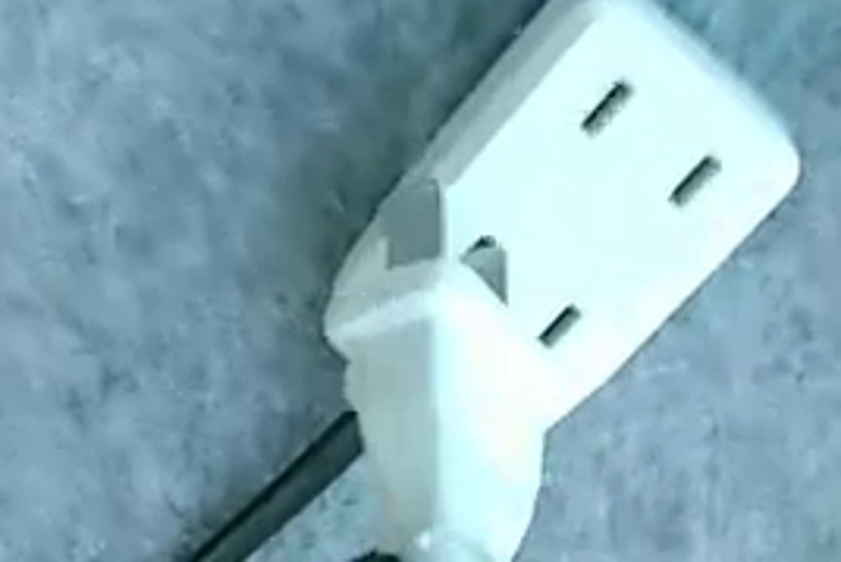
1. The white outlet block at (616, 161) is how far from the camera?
Around 0.144 m.
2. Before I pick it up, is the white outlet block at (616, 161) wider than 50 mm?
No.
